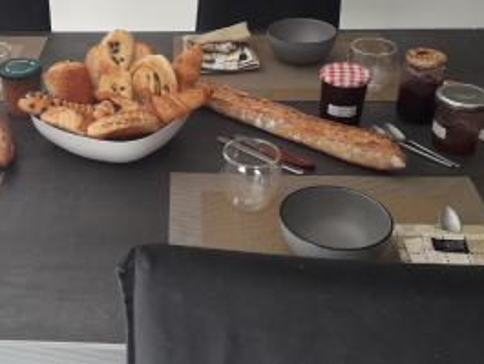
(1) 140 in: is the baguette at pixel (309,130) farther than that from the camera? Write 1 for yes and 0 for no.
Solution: 0
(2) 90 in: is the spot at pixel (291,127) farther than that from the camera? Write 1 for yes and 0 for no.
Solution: 0
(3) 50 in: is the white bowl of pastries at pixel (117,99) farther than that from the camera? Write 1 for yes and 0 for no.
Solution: 1
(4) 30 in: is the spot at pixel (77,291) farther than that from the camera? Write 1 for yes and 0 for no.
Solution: 1
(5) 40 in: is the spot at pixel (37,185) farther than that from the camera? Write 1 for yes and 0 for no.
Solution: 1
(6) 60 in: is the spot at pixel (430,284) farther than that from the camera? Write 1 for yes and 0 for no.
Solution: 0
